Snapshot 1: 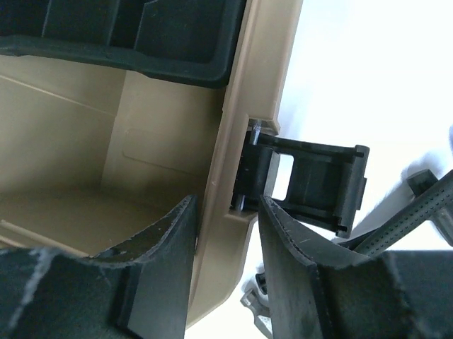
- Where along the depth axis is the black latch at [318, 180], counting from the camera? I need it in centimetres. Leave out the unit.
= 15.0
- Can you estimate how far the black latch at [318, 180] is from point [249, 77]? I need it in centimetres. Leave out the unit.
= 6.6
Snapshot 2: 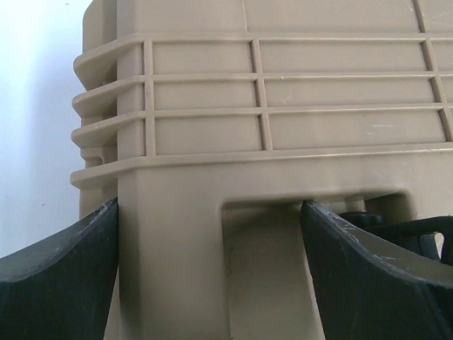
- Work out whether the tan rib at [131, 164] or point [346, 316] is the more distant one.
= tan rib at [131, 164]
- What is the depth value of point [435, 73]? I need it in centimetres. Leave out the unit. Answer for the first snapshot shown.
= 26.7
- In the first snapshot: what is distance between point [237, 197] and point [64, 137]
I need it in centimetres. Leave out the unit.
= 21.9
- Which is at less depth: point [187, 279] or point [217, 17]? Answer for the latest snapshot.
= point [187, 279]
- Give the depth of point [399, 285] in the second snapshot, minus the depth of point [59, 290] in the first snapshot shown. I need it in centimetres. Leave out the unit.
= 3.5
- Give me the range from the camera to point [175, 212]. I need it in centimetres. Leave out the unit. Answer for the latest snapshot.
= 13.2
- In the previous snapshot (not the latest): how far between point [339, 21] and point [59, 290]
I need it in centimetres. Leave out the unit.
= 34.3
